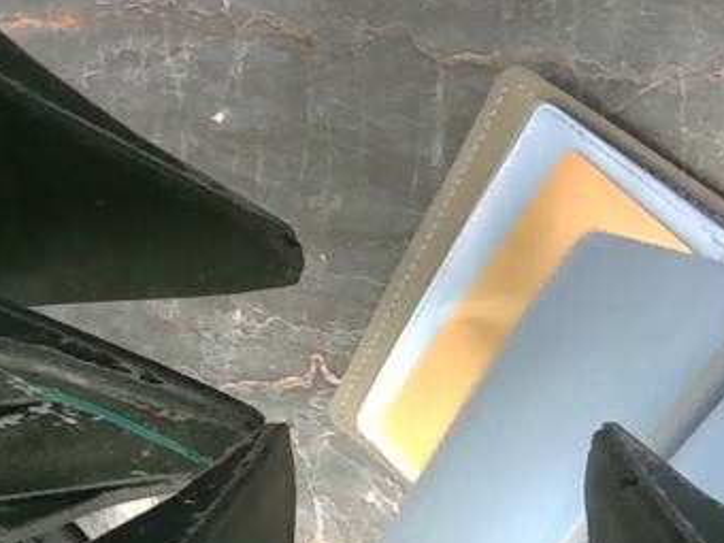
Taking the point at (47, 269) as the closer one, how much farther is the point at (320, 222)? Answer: Close to 0.046 meters.
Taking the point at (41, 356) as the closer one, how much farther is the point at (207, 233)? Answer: Close to 0.056 meters.
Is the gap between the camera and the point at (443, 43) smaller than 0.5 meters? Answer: yes
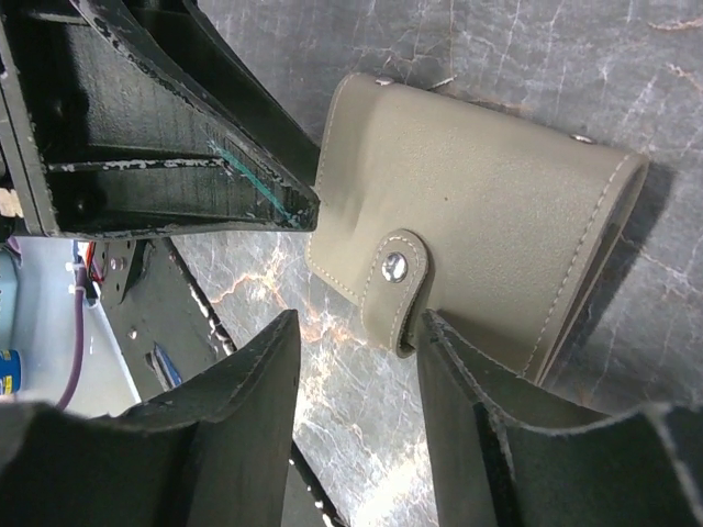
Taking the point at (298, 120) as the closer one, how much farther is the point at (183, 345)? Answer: Close to 0.087 meters.
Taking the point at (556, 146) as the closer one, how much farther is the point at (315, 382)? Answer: Close to 0.094 meters.
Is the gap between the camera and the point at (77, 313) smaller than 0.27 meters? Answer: no
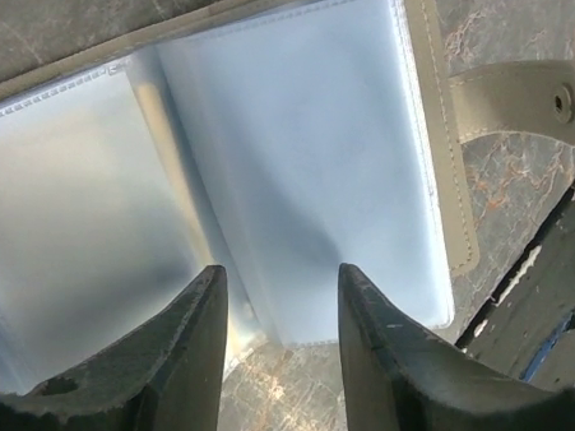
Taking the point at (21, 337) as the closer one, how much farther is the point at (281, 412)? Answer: Close to 0.072 meters.
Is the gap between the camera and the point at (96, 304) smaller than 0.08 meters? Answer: no
